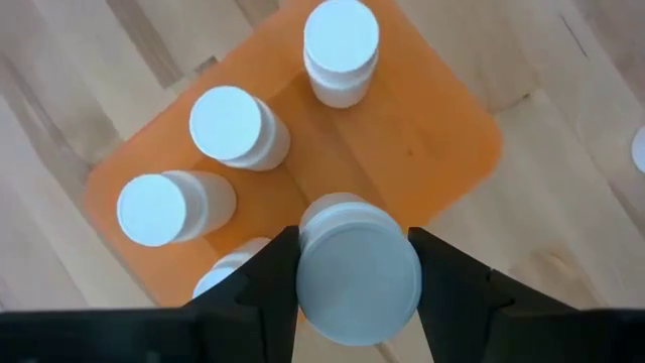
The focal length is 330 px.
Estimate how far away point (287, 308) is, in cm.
8.2
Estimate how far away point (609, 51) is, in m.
0.216
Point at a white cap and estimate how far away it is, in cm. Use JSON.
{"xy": [151, 205], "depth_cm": 15.9}
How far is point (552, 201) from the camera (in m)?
0.219
